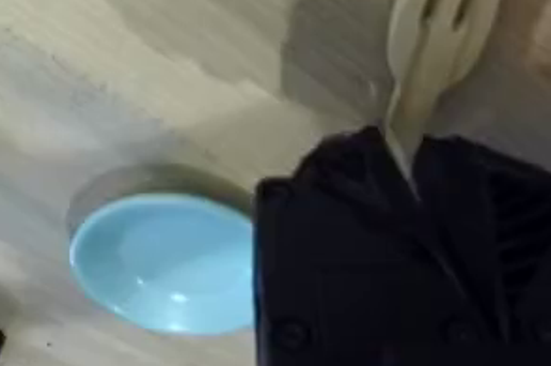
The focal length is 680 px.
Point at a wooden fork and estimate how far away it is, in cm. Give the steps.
Pixel: (439, 21)
Opposite edges: (385, 45), (464, 76)
Size in pixels = sqrt((464 - 385)^2 + (76 - 45)^2) = 85 px
Actual size: about 2.6 cm
Depth = focal length * actual size / size in pixels = 680 * 2.6 / 85 = 20.8 cm
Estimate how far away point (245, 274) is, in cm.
25.3
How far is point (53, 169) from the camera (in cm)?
23.6
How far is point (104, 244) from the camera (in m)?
0.249
